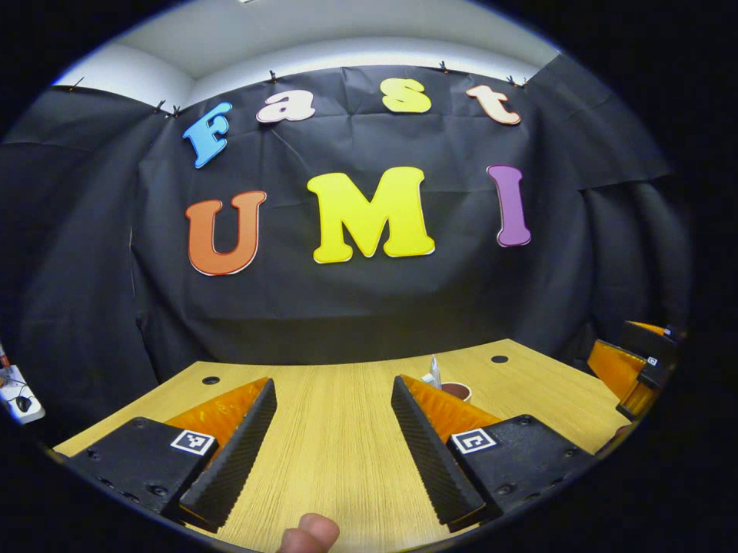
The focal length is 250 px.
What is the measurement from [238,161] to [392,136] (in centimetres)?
37.4

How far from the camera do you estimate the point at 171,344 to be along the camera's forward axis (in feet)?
1.606

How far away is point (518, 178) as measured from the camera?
0.538 meters

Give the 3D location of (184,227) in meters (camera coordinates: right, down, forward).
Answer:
(-0.457, -0.145, 0.478)

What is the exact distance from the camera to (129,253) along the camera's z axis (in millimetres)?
410

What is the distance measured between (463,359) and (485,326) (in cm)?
11.3

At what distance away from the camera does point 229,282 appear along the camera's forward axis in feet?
1.643

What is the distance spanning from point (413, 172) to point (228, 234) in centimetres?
45.4

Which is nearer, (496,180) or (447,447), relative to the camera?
(447,447)

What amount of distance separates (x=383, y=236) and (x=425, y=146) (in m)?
0.284

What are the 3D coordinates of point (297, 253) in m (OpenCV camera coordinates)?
(-0.149, -0.057, 0.501)

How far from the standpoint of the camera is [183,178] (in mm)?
459

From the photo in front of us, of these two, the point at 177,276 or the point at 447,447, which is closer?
the point at 447,447

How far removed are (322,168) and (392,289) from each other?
340 mm

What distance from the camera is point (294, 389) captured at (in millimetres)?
458

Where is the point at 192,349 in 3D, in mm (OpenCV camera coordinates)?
(-473, 228, 515)

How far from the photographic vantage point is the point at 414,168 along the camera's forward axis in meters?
0.511

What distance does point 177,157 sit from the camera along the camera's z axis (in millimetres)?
455

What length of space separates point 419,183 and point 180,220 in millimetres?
594

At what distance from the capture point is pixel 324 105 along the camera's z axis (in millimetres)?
476

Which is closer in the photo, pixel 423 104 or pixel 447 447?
pixel 447 447
